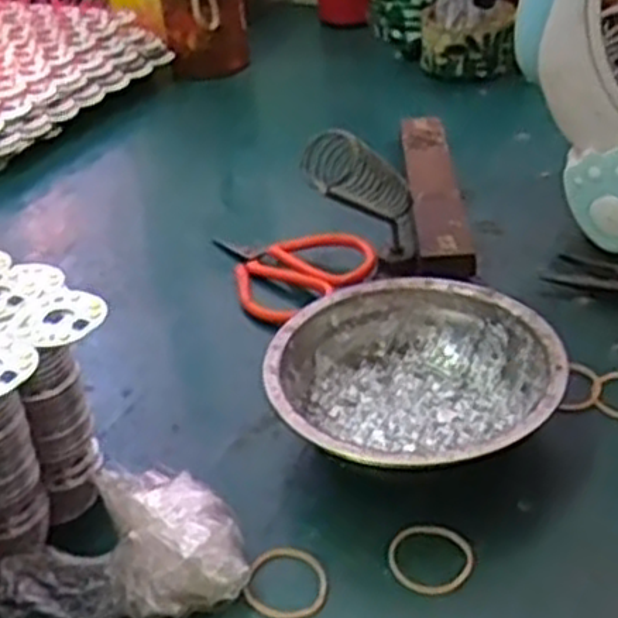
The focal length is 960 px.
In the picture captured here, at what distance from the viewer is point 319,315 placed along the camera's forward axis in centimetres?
46.0

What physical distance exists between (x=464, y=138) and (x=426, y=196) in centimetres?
16.1

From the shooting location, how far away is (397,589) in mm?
367

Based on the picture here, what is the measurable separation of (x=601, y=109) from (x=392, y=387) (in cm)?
19.0

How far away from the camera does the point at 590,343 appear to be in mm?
487

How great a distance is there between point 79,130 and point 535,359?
0.463 metres

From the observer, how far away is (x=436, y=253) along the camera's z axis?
0.517 meters

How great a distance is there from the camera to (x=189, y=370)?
0.489 meters

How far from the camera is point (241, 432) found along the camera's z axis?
448 mm

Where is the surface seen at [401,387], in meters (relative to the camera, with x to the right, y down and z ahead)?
(0.044, 0.037, 0.458)

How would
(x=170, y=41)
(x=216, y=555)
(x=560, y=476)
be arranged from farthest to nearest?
(x=170, y=41)
(x=560, y=476)
(x=216, y=555)

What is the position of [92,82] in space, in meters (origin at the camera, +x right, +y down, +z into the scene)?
(-0.171, -0.179, 0.762)

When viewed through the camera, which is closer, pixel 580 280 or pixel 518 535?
pixel 518 535

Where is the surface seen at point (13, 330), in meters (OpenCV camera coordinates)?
(-0.097, 0.007, 0.316)

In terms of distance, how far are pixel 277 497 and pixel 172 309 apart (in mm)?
158

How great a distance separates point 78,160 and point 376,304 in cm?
34.7

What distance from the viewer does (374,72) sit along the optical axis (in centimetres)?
84.5

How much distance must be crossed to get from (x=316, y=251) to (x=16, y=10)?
1.525ft

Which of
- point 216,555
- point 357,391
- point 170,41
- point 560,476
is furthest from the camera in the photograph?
point 170,41

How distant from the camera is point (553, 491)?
1.319 ft

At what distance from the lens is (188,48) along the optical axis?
819mm

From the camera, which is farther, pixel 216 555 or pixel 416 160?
pixel 416 160

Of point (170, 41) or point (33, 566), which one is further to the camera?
point (170, 41)
